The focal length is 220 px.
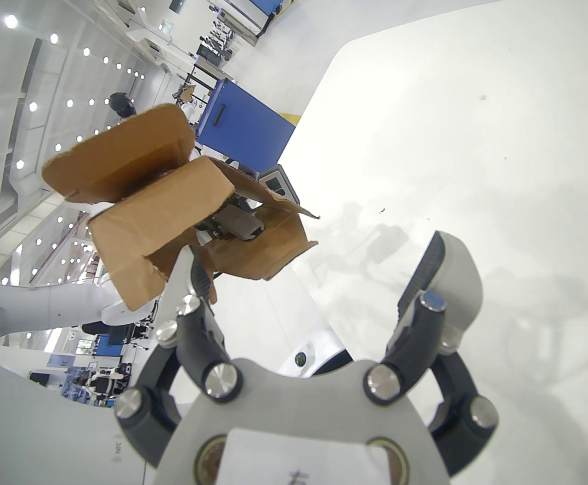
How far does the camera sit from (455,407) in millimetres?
65

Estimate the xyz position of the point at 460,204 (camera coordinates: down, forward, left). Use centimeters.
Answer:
(-3.5, 27.9, -20.3)

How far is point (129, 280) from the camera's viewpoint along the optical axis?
10.9 cm

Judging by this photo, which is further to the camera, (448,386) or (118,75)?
(118,75)

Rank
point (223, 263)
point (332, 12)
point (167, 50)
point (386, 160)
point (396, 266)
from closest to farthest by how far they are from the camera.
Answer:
point (223, 263)
point (396, 266)
point (386, 160)
point (332, 12)
point (167, 50)

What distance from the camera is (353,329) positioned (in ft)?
1.11

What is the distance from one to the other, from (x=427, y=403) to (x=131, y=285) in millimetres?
311

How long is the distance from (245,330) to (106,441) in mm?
1742

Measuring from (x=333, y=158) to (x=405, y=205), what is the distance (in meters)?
0.23

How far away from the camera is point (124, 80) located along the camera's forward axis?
4.82 meters

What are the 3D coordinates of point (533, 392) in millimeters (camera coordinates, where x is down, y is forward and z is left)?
(145, 179, -208)

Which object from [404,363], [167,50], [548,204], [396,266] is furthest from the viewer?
[167,50]

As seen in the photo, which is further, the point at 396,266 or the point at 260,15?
the point at 260,15

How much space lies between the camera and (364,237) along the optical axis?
0.38m

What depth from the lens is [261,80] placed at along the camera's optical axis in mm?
3530

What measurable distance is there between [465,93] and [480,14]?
16.4 cm

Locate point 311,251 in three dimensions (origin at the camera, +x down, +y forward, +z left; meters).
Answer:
(0.041, 0.464, -0.024)

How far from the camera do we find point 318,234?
0.47 m

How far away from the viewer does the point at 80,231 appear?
4764 millimetres

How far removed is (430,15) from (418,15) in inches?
4.34

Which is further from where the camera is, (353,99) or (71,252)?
(71,252)

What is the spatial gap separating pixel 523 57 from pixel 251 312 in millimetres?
2037

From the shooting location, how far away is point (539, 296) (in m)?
0.20
